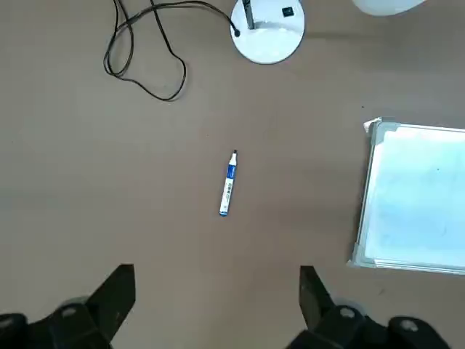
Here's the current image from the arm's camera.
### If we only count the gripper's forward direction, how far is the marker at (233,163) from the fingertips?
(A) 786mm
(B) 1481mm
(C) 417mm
C

